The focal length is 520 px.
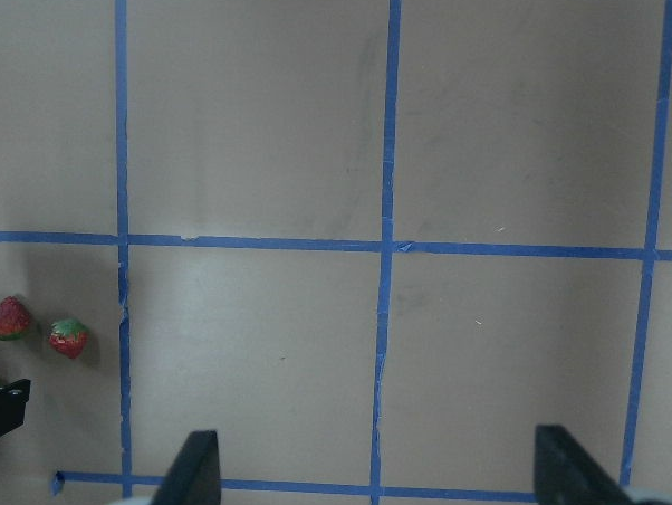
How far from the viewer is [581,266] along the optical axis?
18.50 inches

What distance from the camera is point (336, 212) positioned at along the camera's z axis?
47.1 cm

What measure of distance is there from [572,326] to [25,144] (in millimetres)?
528

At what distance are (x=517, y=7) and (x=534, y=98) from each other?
0.080 meters

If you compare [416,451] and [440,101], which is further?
[416,451]

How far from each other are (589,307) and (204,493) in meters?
0.433

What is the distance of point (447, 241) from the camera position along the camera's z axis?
18.54 inches

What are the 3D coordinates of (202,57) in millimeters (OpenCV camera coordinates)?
(-119, -174, 461)

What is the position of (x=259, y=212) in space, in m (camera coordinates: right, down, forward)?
(-0.070, -0.036, 0.473)

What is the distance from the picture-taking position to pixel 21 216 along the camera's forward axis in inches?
18.87

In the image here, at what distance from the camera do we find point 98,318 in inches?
19.11

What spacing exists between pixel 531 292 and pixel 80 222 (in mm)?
419

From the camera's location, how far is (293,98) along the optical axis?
0.462 m

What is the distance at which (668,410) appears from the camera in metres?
0.480

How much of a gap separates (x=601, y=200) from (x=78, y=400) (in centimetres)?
51.9

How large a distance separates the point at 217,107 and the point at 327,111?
0.099 meters

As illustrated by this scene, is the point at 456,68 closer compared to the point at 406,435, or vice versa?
the point at 456,68

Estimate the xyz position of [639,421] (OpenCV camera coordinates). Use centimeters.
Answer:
(28.2, 15.8, 48.2)

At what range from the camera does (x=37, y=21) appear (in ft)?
1.517

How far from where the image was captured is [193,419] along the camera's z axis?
0.492 metres
